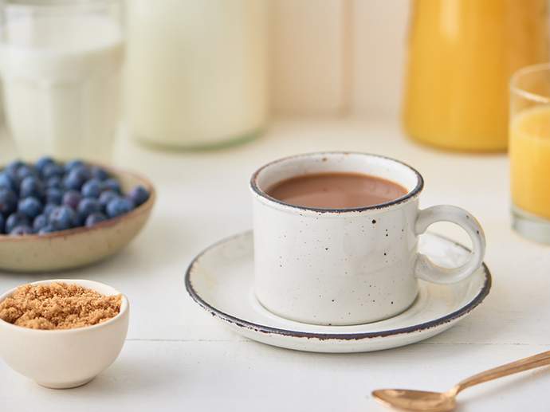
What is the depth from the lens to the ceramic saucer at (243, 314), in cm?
80.0
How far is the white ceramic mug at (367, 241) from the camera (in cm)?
77.8
